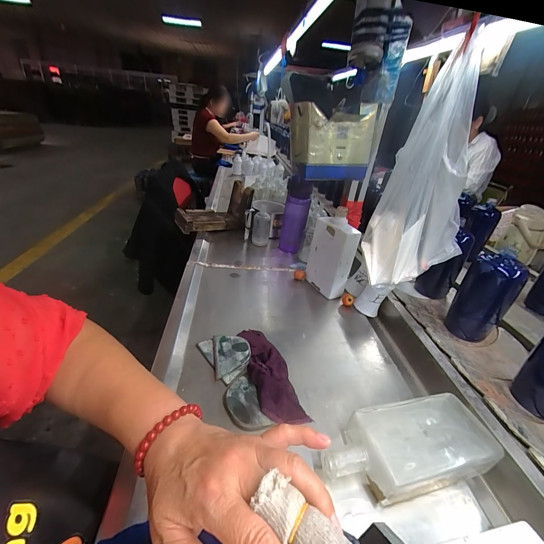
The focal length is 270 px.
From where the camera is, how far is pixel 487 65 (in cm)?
113.5

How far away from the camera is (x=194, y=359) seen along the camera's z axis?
445 mm

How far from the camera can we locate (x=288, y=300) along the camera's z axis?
64.0 cm

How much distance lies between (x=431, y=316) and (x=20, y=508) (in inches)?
26.37

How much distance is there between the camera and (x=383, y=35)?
49.7cm

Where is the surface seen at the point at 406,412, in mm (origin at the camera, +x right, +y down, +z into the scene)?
(180, 189, 364)

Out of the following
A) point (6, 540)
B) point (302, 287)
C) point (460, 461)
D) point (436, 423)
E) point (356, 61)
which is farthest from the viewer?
point (302, 287)

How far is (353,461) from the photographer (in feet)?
1.039

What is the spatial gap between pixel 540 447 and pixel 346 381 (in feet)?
0.843

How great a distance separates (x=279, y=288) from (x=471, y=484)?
47.2 centimetres

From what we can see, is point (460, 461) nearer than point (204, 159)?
Yes

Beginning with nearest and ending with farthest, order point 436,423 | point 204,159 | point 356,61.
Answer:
point 436,423, point 356,61, point 204,159

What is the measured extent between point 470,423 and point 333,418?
0.594 feet

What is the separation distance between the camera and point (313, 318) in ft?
1.951

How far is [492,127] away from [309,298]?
2199mm

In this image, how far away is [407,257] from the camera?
45.7 centimetres

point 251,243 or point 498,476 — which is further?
point 251,243

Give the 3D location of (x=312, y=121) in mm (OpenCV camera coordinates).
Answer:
(77, -285, 515)

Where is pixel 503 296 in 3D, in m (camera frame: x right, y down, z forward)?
(0.424, 0.046, 0.495)

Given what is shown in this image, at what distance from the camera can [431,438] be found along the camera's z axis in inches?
13.23

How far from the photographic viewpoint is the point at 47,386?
10.42 inches

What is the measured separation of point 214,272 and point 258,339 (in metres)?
0.271

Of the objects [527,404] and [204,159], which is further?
[204,159]
